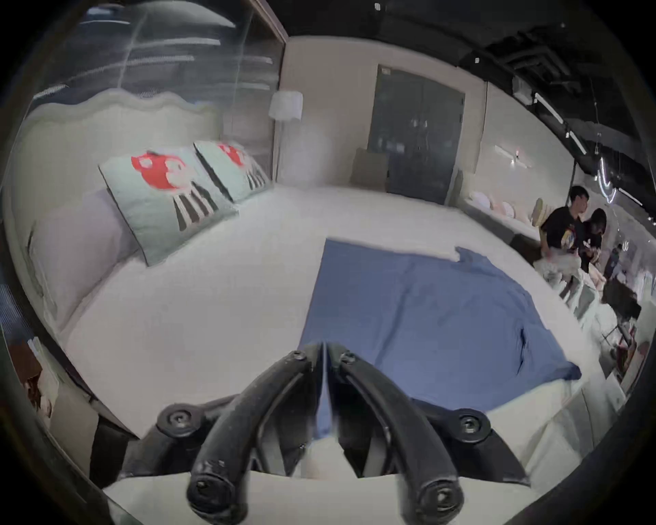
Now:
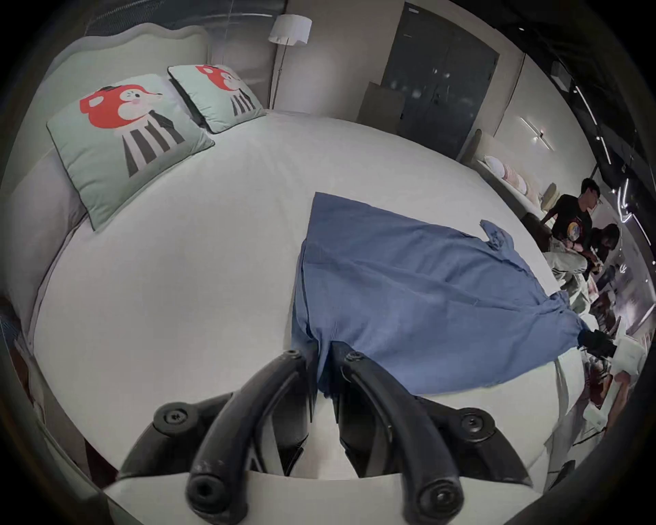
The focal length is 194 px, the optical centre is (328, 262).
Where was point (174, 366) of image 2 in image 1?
[231, 346]
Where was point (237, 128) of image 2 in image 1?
[252, 199]
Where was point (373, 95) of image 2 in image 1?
[361, 159]
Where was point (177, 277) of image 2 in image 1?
[232, 296]
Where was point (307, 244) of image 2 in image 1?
[318, 276]
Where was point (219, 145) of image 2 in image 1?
[241, 212]
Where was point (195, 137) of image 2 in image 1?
[225, 207]
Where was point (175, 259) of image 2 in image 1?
[229, 286]
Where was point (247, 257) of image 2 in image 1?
[280, 285]
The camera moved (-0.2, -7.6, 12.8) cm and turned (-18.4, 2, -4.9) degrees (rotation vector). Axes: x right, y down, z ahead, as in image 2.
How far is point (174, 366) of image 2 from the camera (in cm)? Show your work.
Match in image 1: (231, 346)
Lens distortion: too large to triangulate
Depth: about 13.4 cm
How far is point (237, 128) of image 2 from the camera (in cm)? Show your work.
Match in image 1: (252, 199)
Lens distortion: too large to triangulate
Depth: about 58.5 cm
